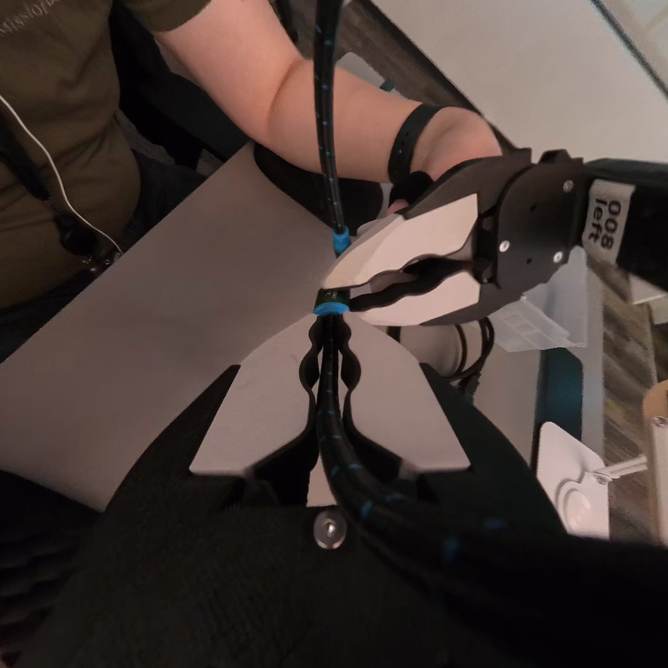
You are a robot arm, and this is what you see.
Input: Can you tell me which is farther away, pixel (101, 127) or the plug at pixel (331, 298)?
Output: pixel (101, 127)
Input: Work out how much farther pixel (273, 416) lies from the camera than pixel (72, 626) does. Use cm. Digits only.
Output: 3.4
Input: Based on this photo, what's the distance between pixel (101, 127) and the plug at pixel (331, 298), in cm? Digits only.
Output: 32.1
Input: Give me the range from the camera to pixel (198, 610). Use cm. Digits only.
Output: 4.1
